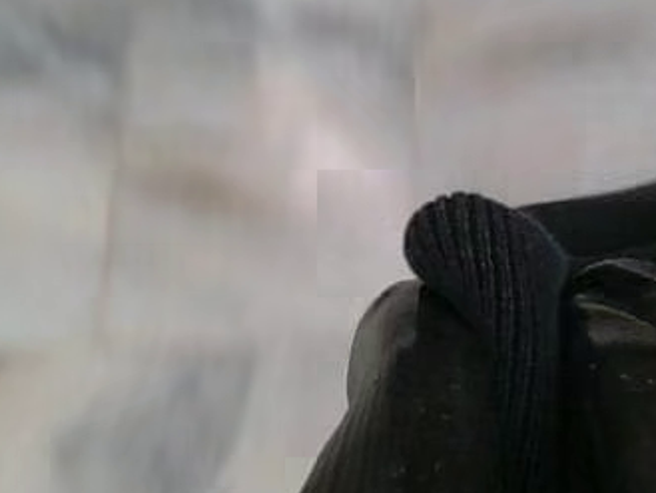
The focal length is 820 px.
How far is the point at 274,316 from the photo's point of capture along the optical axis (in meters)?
0.76

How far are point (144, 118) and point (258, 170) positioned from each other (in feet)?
0.41

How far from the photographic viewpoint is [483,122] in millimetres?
807

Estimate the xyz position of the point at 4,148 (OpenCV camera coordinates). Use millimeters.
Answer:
(-305, -93, 831)

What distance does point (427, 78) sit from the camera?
2.702 ft

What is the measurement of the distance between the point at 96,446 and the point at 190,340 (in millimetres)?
117

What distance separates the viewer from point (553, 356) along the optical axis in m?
0.07

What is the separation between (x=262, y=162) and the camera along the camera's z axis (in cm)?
80.9

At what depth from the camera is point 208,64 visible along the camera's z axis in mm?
840

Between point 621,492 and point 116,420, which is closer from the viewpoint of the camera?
point 621,492

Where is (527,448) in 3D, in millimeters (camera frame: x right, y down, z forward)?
(18, 18, 71)

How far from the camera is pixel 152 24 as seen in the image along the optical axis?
855 mm

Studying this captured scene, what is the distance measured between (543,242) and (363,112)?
74.9 cm

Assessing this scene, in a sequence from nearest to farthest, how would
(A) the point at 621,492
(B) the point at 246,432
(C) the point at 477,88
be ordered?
(A) the point at 621,492, (B) the point at 246,432, (C) the point at 477,88

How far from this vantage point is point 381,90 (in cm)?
82.2

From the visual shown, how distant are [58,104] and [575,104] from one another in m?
0.52

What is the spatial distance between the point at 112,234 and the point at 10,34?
237 millimetres

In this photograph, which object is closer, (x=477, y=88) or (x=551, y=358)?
(x=551, y=358)

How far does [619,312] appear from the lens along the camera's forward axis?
0.07 metres

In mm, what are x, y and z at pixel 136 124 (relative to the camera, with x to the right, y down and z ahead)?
(-183, -118, 827)

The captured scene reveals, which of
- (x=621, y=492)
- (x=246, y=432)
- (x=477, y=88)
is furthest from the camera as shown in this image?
(x=477, y=88)

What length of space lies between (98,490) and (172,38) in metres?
0.44

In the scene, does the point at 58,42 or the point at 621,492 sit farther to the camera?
the point at 58,42
